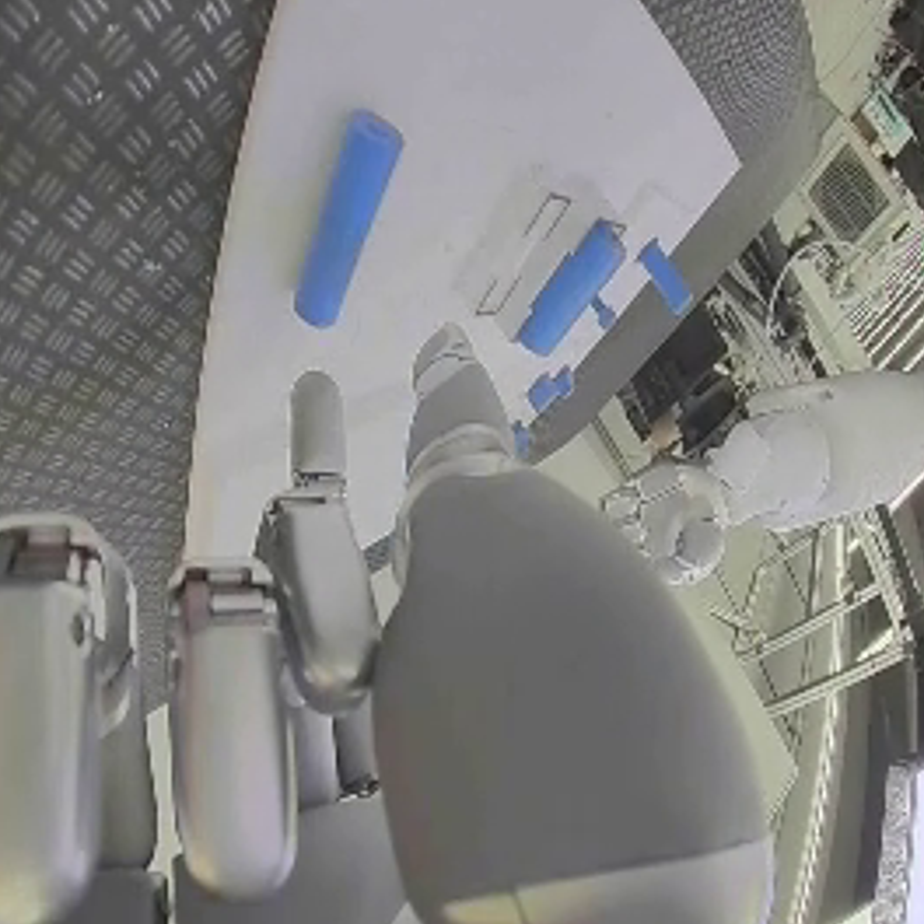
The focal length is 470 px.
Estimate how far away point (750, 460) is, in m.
0.359
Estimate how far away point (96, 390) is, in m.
0.115
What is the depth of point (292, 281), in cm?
13.4
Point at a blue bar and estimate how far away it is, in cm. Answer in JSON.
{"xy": [369, 148], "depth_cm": 9.6}
